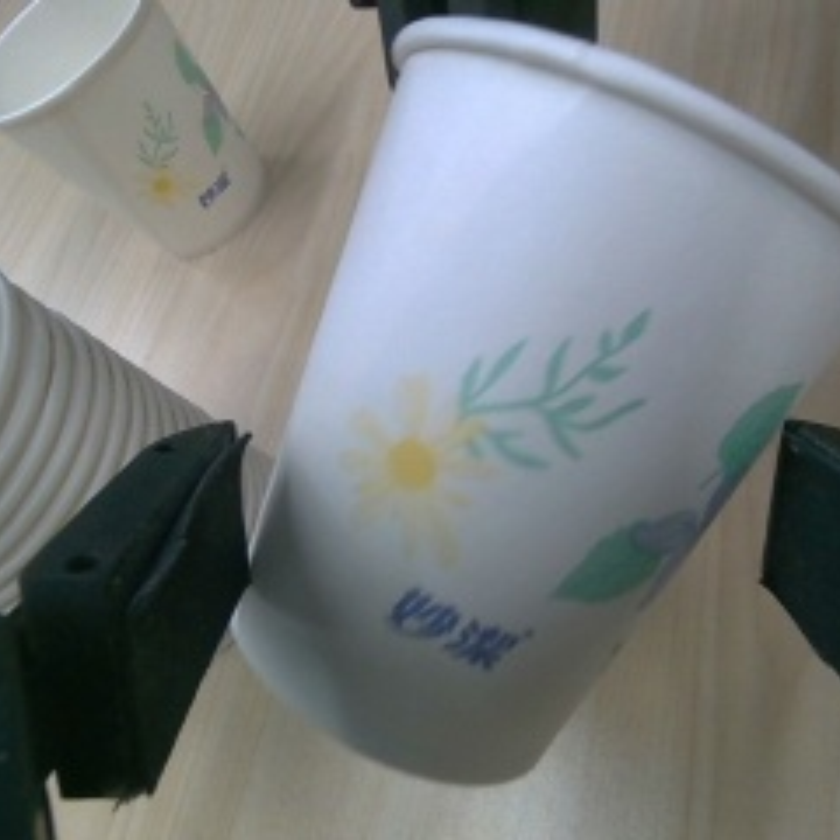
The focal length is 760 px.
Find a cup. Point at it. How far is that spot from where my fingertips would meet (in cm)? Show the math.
Where the fingertips would meet: pixel (496, 470), depth: about 11.4 cm
Cup: pixel (565, 351), depth: about 7.1 cm
Forward = object depth - fingertip depth = 7.1 - 11.4 = -4.3 cm
Right of the fingertips: about 0.3 cm
Down from the fingertips: about -1.4 cm
Distance = sqrt(forward^2 + right^2 + down^2) = sqrt((-4.3)^2 + 0.3^2 + (-1.4)^2) = 4.5 cm
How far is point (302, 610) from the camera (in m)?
0.089
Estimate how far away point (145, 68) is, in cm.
23.3
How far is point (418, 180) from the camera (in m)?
0.075
